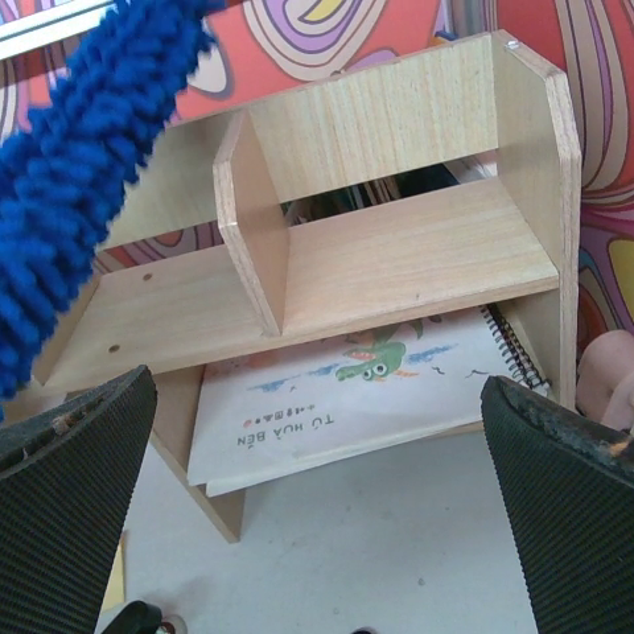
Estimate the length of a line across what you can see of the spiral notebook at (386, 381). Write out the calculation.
Actual size ≈ 28.6 cm
Endpoints: (193, 436), (515, 345)
Apparent size = sqrt((515 - 193)^2 + (436 - 345)^2) = 335 px
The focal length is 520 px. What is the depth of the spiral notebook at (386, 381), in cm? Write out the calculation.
Distance = focal length * actual size / apparent size = 520 * 28.6 / 335 = 44.4 cm
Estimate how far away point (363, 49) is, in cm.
66.2
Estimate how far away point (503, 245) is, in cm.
35.8
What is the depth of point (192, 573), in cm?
51.1
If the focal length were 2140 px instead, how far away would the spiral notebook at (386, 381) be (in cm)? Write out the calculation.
Distance = focal length * actual size / apparent size = 2140 * 28.6 / 335 = 182.7 cm
